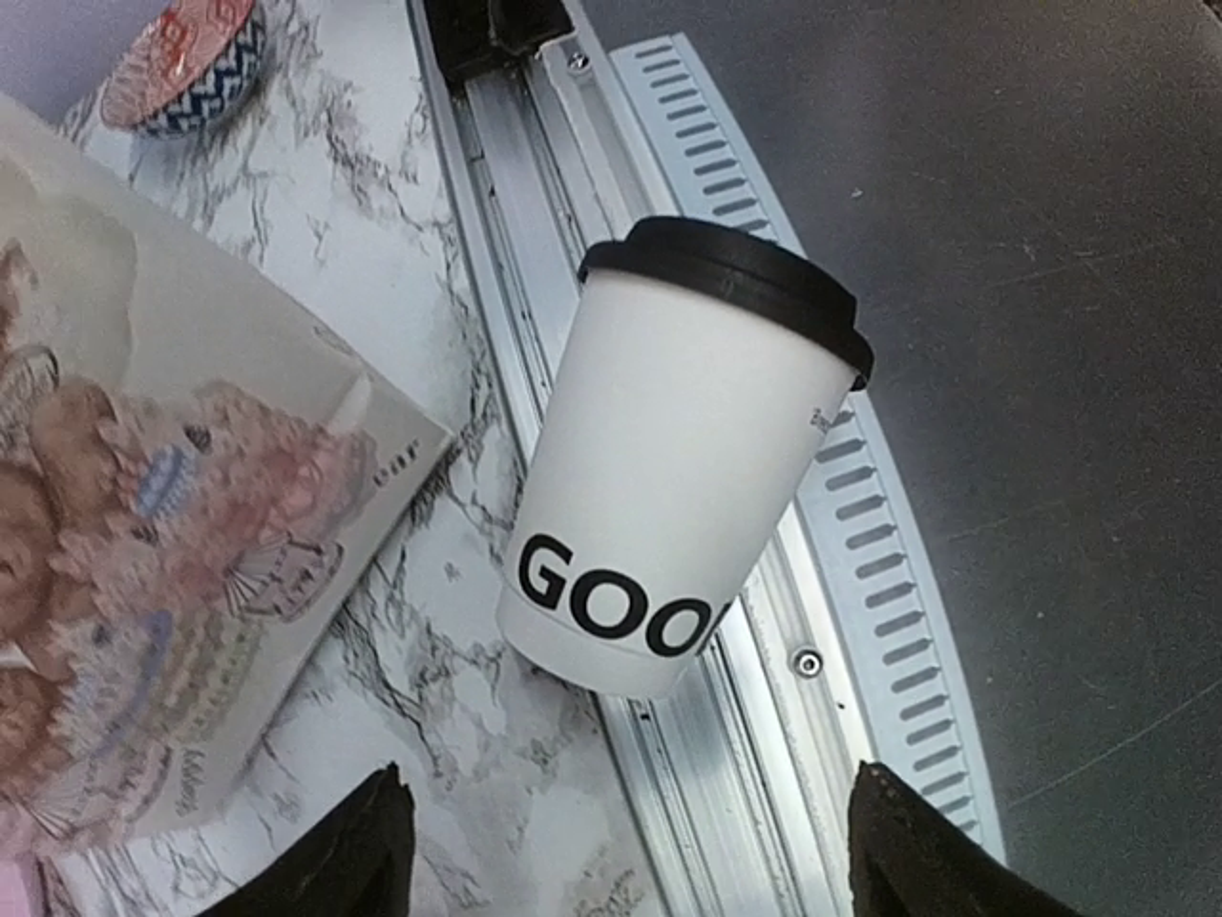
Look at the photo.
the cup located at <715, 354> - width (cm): 6
